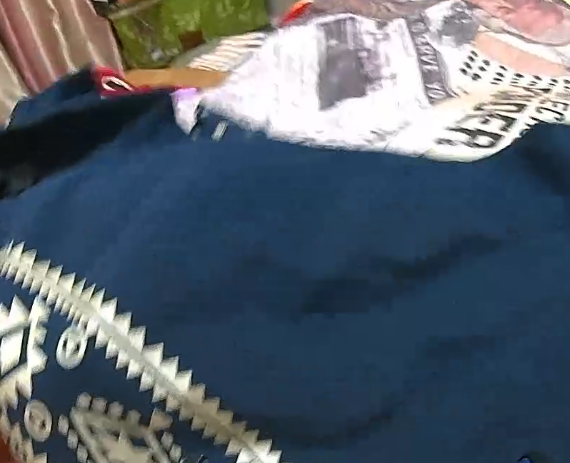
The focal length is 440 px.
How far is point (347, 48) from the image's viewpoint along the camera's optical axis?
1.573ft

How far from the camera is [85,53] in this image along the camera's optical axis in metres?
1.50

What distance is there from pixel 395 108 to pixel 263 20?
1417 mm

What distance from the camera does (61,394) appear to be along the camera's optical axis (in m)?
0.12

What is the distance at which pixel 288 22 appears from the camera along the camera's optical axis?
58.1 cm

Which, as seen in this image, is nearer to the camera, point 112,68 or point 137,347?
point 137,347

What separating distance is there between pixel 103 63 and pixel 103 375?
5.717 ft

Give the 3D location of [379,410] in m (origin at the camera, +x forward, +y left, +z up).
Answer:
(0.103, -0.024, -0.045)

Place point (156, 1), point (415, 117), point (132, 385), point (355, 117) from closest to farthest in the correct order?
point (132, 385) < point (415, 117) < point (355, 117) < point (156, 1)

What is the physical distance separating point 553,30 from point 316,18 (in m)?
0.30

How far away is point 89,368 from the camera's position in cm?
12.6

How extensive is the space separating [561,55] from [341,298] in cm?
45.3

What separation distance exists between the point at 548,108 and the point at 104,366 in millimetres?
324

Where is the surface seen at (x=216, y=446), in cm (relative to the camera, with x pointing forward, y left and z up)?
(11.0, 2.1, -5.8)

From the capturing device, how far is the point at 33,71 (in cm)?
144.7

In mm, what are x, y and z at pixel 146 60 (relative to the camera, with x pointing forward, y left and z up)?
(1539, 542, 671)

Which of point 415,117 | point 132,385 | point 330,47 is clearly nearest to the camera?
point 132,385

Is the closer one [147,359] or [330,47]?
[147,359]

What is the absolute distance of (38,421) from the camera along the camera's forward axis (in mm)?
123

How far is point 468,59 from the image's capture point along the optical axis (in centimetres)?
41.7

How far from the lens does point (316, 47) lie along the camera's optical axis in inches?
19.70

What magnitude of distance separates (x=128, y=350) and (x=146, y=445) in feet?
0.10

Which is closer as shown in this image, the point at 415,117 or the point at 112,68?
the point at 415,117
